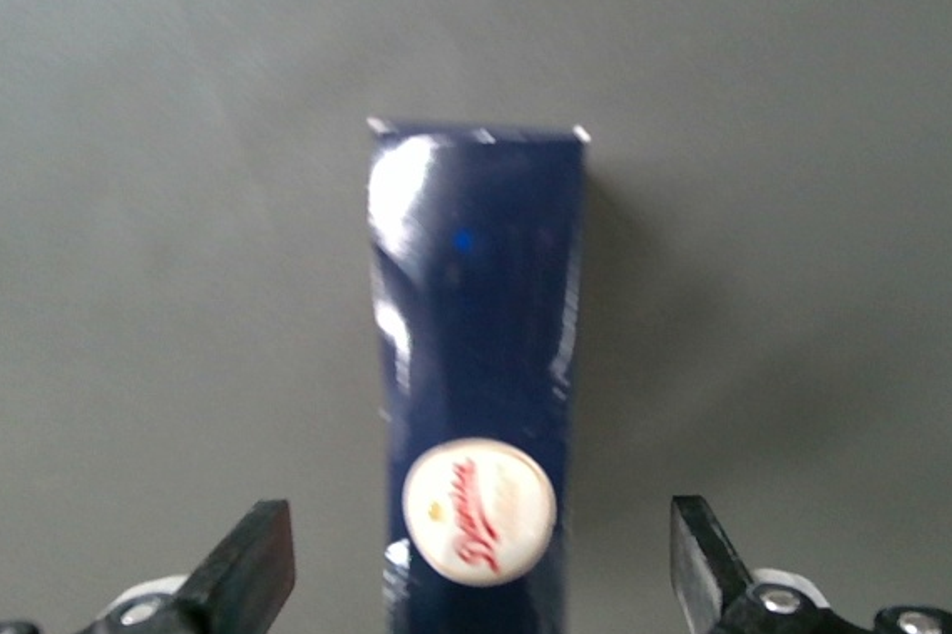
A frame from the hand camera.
On the wrist camera, does the arm need to shift up or down to be pointed dead at the box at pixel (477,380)?
Answer: up
Estimate how far the box sits to the left or right of the gripper tips. (Unit: cm)
Answer: right 0.2 centimetres
What's the spacing between the jaw tips and the round white sticker (cm)?
Answer: approx. 1.9 centimetres
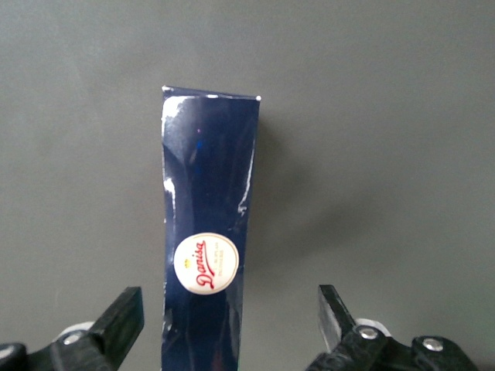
On the wrist camera, does the arm need to shift up or down to be pointed dead at the upright navy cardboard cookie box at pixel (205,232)?
Answer: up
Estimate how far the upright navy cardboard cookie box sits to the left or right of the gripper tips. (Unit: cm)
Answer: left 0.7 centimetres
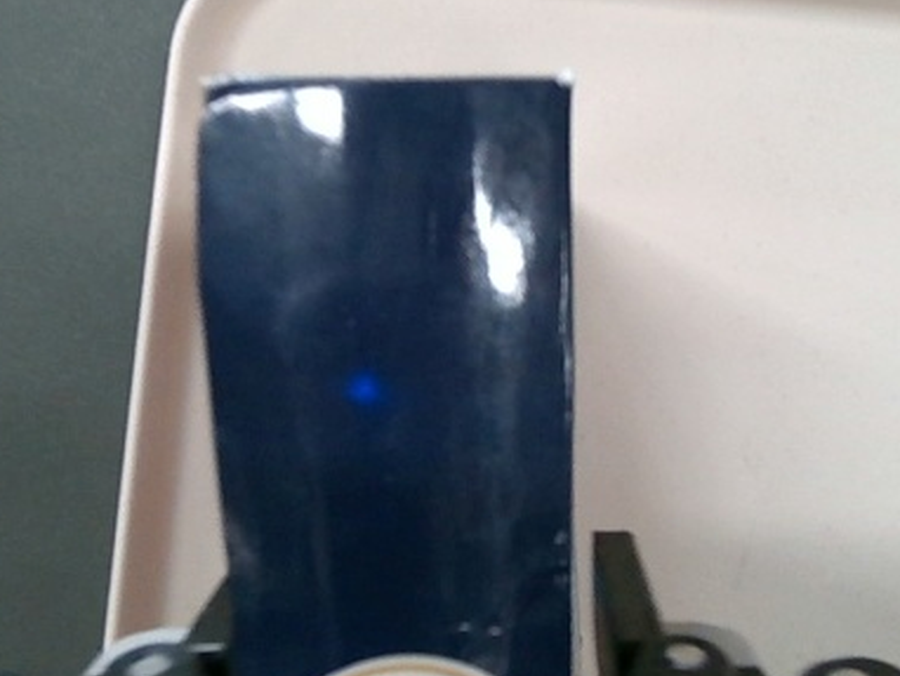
On the wrist camera, does the arm need to shift up or down to be pointed dead at the cookie box at pixel (387,373)?
Answer: up
Estimate how far the tray at pixel (870,281) sits to the left or right of the gripper tips. (Unit: cm)
Answer: right 9.7 centimetres
